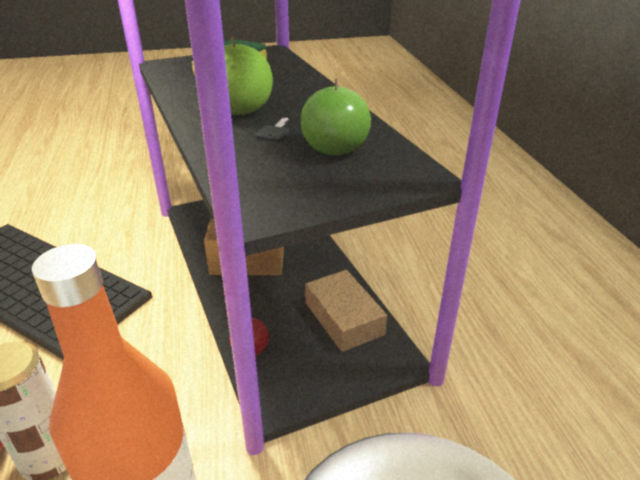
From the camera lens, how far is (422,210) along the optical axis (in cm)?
44.6

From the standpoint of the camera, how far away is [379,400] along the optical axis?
0.573 meters

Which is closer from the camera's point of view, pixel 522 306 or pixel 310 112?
pixel 310 112

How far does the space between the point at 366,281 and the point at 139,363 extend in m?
0.442

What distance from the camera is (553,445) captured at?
0.529 m

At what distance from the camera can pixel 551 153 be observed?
96.9 cm

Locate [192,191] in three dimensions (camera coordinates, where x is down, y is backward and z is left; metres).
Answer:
(-0.083, -0.926, 0.217)

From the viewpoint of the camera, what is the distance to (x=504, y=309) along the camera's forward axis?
687 millimetres

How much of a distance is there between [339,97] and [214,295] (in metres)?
0.331

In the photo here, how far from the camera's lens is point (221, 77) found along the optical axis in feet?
1.022

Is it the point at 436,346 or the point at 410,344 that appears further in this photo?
the point at 410,344

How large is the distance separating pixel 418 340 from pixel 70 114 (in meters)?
0.952

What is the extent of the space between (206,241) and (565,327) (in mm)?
455

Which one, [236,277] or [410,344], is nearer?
[236,277]

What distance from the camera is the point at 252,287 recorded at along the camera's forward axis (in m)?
0.703

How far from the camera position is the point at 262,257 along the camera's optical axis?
27.73 inches

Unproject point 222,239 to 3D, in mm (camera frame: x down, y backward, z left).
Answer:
(0, -375, 67)
